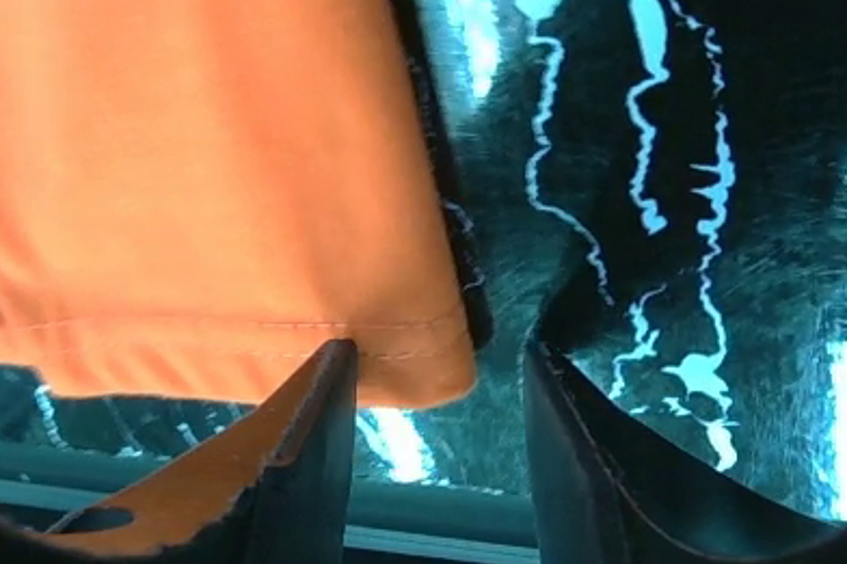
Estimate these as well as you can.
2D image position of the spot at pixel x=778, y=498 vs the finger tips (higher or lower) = lower
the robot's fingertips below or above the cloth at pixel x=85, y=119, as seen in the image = below
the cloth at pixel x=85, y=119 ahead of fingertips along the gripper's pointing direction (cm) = 3.0
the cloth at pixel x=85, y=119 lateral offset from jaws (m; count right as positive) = -0.060
